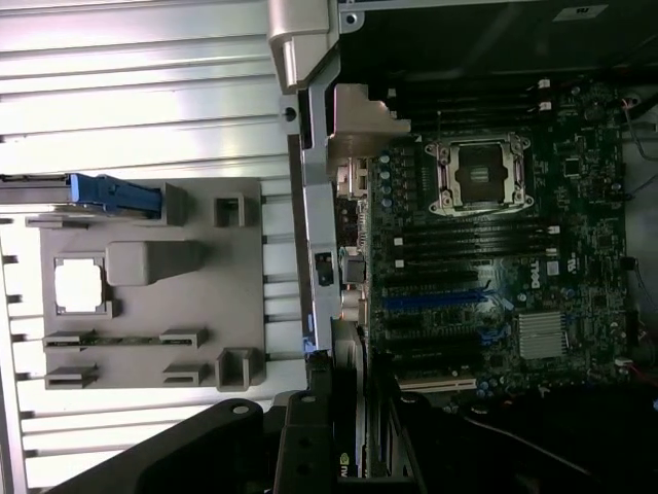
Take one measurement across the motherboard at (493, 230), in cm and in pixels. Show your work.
Real size ≈ 25.6 cm
Endpoints: (486, 128), (506, 391)
Size in the image = √((506 - 486)² + (391 - 128)²) = 264 px
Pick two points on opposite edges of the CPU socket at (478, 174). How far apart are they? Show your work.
Real size ≈ 8.2 cm
Endpoints: (438, 177), (523, 172)
Size in the image = √((523 - 438)² + (177 - 172)²) = 85 px
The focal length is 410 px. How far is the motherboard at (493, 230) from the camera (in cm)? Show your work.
Distance from the camera = focal length · real size / size in the image = 410 · 25.6 / 264 = 39.8 cm
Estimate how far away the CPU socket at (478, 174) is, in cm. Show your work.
Distance from the camera = focal length · real size / size in the image = 410 · 8.2 / 85 = 39.6 cm
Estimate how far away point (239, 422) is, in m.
0.095
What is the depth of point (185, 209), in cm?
39.8
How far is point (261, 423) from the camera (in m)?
0.102
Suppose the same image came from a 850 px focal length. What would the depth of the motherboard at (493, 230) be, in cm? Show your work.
Distance from the camera = focal length · real size / size in the image = 850 · 25.6 / 264 = 82.4 cm
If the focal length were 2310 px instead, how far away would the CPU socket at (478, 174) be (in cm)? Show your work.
Distance from the camera = focal length · real size / size in the image = 2310 · 8.2 / 85 = 222.8 cm
